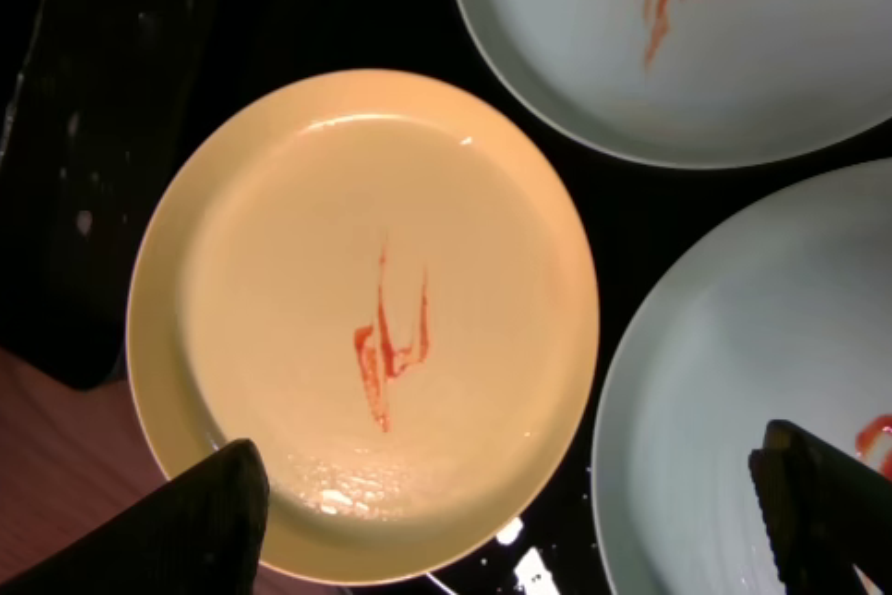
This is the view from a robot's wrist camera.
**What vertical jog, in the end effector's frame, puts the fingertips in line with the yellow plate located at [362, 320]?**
Shift 48 millimeters down.

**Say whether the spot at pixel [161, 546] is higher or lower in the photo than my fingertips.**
The spot at pixel [161, 546] is lower in the photo.

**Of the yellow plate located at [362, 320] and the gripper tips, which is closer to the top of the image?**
The yellow plate located at [362, 320] is closer to the top edge than the gripper tips.

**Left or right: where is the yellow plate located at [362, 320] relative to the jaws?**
Left, no doubt.

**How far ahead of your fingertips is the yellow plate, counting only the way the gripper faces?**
Close to 131 millimeters.

